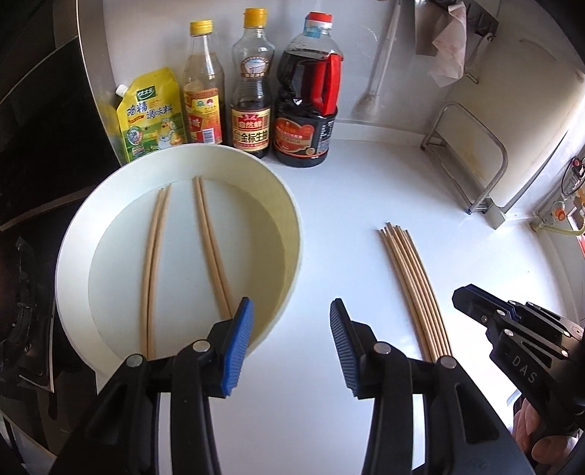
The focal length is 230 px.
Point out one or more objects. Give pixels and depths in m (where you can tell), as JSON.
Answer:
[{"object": "white bowl", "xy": [79, 233]}, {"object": "white counter", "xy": [330, 227], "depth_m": 0.316}]

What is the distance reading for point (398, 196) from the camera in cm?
37.2

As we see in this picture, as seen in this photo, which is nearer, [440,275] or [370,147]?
[440,275]

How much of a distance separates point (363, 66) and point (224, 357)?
46.5 cm

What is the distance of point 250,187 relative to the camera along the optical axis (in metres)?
0.293

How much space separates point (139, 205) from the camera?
0.900ft

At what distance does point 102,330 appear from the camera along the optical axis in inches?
6.92

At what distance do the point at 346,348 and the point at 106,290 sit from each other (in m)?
0.273

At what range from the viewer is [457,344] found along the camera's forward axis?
23.2cm

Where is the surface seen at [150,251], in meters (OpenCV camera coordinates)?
(-0.169, 0.015, 0.235)

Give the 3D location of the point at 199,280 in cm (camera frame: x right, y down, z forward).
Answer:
(-9.9, 4.6, 22.9)

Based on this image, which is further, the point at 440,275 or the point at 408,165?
the point at 408,165

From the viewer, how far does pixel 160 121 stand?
31.4 centimetres

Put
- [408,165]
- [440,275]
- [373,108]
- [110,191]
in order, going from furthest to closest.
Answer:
1. [408,165]
2. [373,108]
3. [440,275]
4. [110,191]

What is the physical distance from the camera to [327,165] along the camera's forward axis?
0.393 meters

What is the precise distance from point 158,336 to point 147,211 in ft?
0.563

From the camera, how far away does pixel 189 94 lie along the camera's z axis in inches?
10.20

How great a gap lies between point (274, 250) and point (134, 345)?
0.191m
